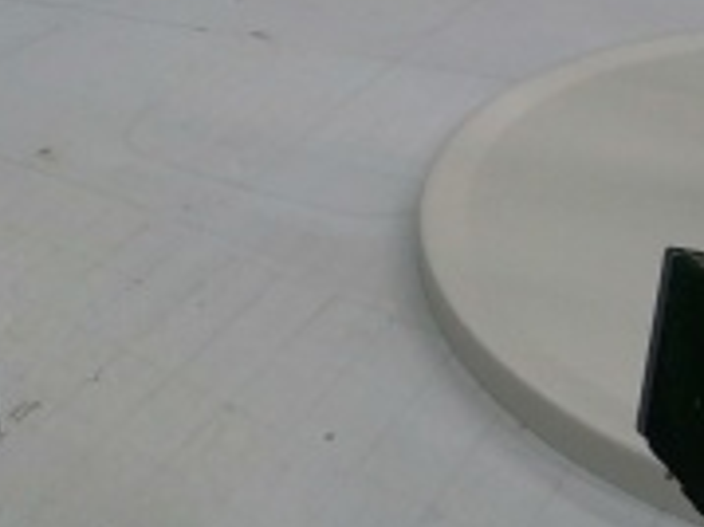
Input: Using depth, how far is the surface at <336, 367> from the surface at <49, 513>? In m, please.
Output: Best guess: 0.080 m.
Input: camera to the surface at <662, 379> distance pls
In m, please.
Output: The surface at <662, 379> sits about 0.102 m away.
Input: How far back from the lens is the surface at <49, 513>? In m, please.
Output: 0.195 m from the camera.
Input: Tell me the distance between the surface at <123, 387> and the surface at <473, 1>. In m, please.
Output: roughly 0.253 m
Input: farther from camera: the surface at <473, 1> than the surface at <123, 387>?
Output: yes
